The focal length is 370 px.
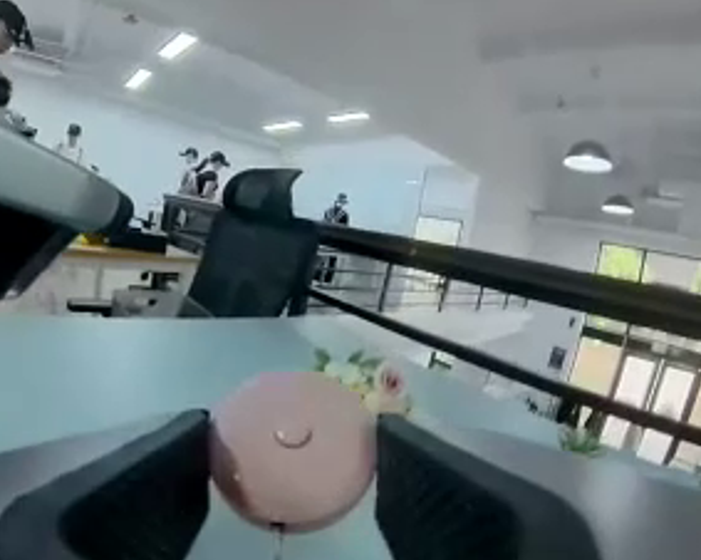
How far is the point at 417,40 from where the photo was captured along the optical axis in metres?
3.629

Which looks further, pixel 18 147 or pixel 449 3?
pixel 449 3

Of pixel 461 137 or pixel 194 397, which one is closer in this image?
pixel 194 397

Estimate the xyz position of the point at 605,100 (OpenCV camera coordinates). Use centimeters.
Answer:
(349.3, -225.9, 424.1)

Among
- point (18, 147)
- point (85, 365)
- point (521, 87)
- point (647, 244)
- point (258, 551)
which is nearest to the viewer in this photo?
point (18, 147)

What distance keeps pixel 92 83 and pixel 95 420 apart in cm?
686.4

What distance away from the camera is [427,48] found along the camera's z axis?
148.47 inches

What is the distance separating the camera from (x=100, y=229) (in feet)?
0.475

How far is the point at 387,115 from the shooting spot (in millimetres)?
3747

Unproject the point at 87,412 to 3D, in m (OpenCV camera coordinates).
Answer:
(-0.289, 0.160, 0.356)

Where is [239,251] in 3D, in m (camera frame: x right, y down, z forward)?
(-0.352, -0.086, 1.147)

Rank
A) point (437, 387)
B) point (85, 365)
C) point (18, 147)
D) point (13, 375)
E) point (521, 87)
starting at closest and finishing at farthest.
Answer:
point (18, 147) < point (13, 375) < point (85, 365) < point (437, 387) < point (521, 87)

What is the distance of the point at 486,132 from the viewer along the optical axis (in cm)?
509.5

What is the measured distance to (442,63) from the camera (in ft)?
13.199

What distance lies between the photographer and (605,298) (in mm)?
649

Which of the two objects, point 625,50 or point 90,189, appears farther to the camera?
point 625,50

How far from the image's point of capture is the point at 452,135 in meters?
4.613

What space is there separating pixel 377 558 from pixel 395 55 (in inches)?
162.89

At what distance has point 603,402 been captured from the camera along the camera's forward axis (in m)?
0.680

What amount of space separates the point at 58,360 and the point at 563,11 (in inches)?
183.33

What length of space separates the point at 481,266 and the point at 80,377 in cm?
78.4

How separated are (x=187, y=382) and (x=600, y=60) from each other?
5.138 meters

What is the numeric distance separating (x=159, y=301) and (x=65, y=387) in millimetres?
856
